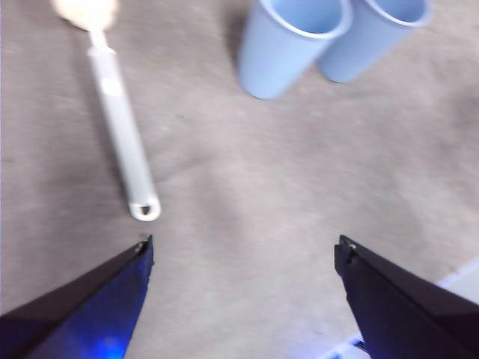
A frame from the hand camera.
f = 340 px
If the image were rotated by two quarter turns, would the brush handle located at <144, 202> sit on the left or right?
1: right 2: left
1
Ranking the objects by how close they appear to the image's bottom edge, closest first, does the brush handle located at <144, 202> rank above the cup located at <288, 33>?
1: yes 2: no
1
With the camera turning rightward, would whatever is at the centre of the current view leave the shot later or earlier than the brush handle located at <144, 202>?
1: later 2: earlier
1
